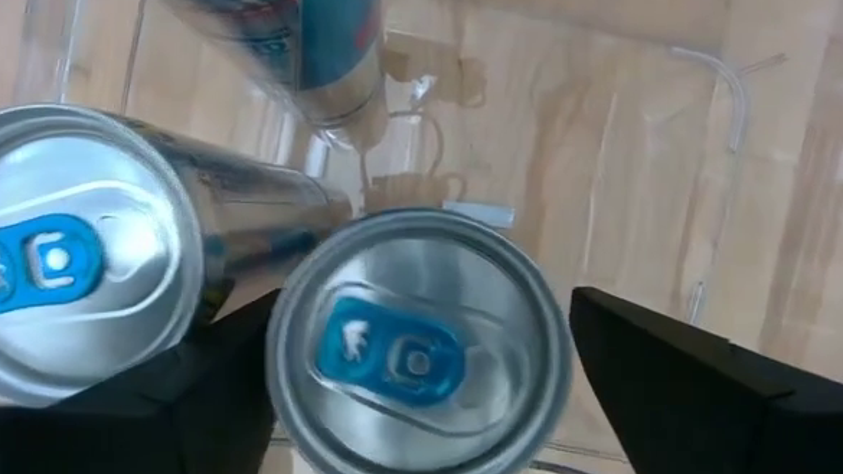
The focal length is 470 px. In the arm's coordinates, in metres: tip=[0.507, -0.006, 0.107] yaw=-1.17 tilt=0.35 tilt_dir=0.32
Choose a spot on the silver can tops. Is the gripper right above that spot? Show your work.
Silver can tops: at (417, 349)
Spot straight below the gripper: (437, 311)
Gap right in the image ≈ -0.008 m
Gap up in the image ≈ 0.000 m
Image right, in the arm's axes = (cos(yaw), sin(yaw)) = (cos(-1.17), sin(-1.17)) = (0.390, -0.921)
Image up, in the arm's axes = (-sin(yaw), cos(yaw)) = (0.921, 0.390)
Move = gap right × image right + gap up × image up = -0.008 × (0.390, -0.921) + 0.000 × (0.921, 0.390) = (-0.003, 0.007) m
Target = tip + move = (0.507, -0.006) + (-0.003, 0.007) = (0.504, 0.001) m
Length of the move = √((-0.003)² + 0.007²) = 0.008 m
Lined up (within 0.02 m)? 0.008 < 0.02, so yes
